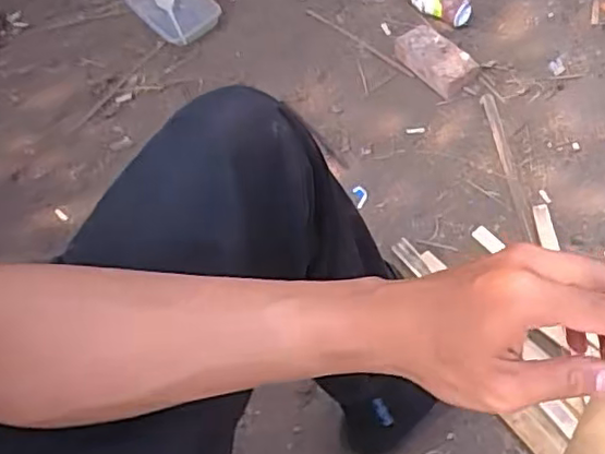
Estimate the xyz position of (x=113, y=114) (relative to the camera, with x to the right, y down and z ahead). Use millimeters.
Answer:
(-325, -214, 1264)

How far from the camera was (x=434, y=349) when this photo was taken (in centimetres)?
34.0

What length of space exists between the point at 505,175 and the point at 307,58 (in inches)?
18.45

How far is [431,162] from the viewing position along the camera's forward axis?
1.08 metres

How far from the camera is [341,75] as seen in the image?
4.014 ft

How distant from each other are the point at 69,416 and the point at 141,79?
3.284ft

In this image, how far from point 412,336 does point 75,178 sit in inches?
38.12

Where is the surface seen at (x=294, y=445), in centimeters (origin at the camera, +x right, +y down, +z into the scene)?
(0.4, 26.6, 89.2)

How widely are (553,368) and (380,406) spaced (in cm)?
44.9

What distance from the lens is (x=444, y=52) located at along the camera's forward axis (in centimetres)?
114.8

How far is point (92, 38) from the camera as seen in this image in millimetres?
1397

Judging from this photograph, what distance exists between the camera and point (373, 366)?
365 mm

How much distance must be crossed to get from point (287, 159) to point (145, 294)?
128mm

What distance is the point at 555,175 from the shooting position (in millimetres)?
1015

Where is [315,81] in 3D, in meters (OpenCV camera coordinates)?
(0.031, -0.276, 1.214)

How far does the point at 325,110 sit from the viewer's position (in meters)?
1.17

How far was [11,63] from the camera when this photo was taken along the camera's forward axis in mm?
1384

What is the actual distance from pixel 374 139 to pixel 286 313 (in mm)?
784
